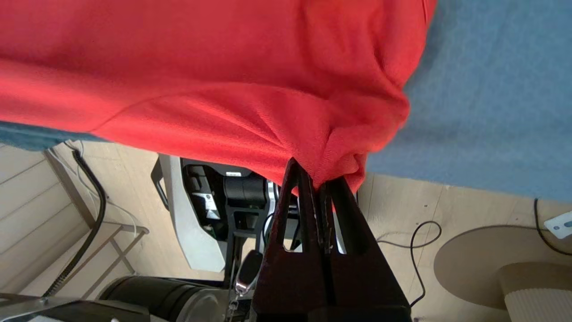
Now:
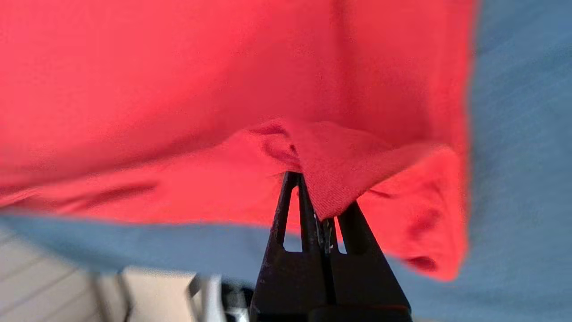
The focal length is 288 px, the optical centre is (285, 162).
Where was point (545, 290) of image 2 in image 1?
[511, 118]
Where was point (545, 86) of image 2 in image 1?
out of view
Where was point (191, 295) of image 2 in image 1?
[157, 181]
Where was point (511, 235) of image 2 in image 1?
[489, 40]
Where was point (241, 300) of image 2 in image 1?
[205, 185]
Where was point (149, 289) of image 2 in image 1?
[120, 180]
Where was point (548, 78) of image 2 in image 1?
out of view
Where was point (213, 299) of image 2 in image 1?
[178, 183]
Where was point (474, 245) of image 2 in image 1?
[438, 61]
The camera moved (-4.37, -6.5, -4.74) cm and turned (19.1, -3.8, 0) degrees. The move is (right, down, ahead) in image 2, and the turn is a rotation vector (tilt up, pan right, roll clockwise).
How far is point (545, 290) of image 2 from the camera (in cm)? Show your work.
Match in image 1: (511, 118)
Lens distortion: small
Corrected for the turn = (511, 118) rotated by (-19.1, 3.8, 0) degrees = (545, 215)
Disparity in y = 215 - 290 = -75 px
Pixels from centre = 215 - 162 = 53 px
Depth = (focal length × move down - pixels from centre × move ahead) / disparity = (288 × (-6.5) - 53 × (-4.74)) / (-75) = (-1872 - (-251.22)) / (-75) = -1620.78 / (-75) = 21.6 cm
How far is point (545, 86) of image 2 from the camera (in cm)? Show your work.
Match in image 1: out of view, so can't triangulate
Depth ≈ 16.7 cm
